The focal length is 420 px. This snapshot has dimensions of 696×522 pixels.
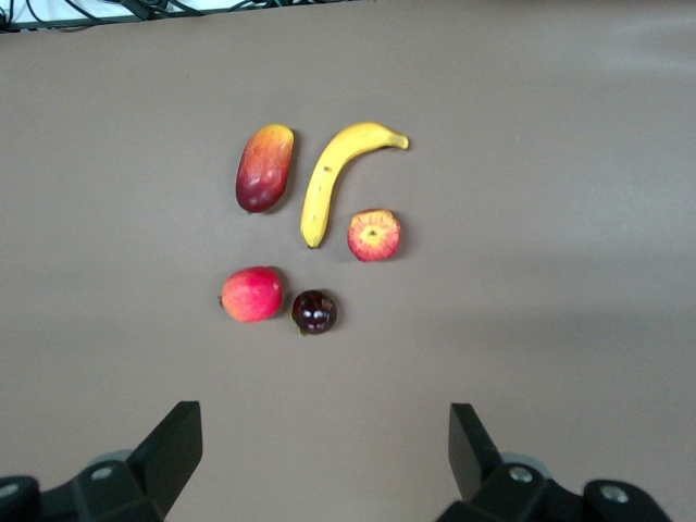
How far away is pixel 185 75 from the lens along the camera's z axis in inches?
23.58

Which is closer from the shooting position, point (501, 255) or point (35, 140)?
point (501, 255)

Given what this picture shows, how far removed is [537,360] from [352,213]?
31.9cm

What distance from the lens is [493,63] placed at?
0.545 meters

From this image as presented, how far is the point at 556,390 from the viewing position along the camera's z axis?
56.4cm

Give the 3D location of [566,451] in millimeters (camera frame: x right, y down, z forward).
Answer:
(292, 253, 568)

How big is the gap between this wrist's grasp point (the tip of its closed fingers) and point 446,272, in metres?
0.434

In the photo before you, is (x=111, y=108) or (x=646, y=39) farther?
(x=111, y=108)

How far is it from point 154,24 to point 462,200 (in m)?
0.504

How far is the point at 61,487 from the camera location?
0.107 metres

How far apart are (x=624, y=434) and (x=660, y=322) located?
0.156 metres

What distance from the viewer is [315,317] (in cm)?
54.8

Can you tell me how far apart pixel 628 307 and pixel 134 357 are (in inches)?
27.73

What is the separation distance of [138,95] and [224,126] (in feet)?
0.460

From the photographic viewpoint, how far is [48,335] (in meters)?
0.656

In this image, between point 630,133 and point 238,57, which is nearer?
point 630,133

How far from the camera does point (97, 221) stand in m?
0.631

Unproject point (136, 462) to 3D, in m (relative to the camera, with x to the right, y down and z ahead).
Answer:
(-0.059, 0.054, 0.114)

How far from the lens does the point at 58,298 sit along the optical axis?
2.129 feet

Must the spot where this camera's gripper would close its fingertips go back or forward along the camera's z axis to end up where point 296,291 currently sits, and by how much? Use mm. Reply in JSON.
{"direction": "forward", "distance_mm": 437}

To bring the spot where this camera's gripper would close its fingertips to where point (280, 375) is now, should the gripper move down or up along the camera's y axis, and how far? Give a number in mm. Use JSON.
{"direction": "down", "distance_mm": 98}

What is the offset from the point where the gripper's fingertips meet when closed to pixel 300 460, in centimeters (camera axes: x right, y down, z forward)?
(-6.5, 22.5, 45.5)

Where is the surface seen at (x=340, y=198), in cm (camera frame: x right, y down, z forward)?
(-1.5, -9.3, 58.4)

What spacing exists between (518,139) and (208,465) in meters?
0.648

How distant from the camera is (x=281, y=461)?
2.044 ft
